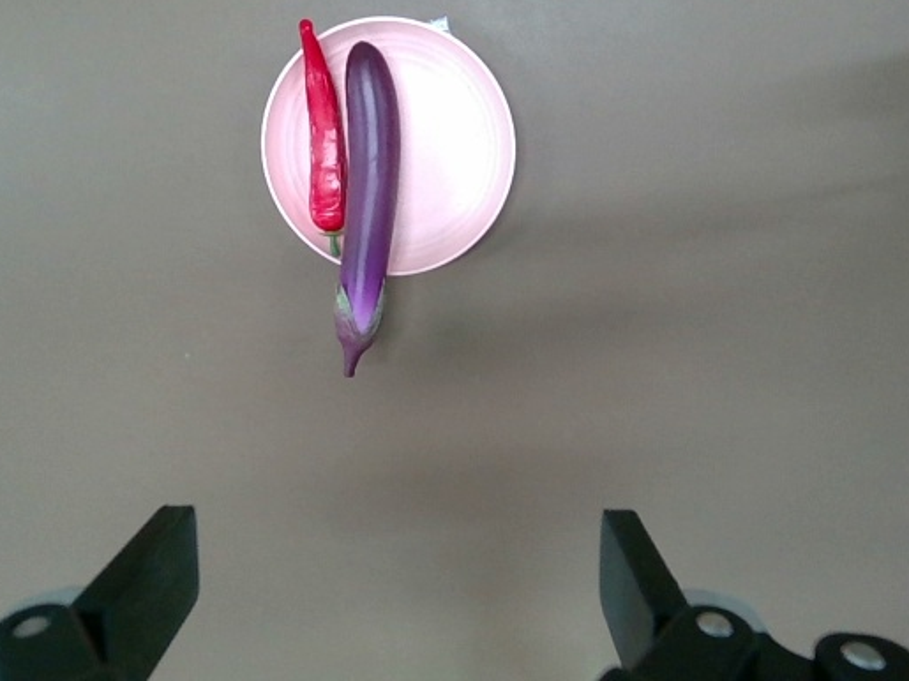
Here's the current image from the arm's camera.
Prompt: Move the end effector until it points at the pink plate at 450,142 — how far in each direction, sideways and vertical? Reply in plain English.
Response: Move 14 mm to the right and 126 mm up to align with the pink plate at 450,142.

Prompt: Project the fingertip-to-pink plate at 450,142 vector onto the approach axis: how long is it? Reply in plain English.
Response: 385 mm.

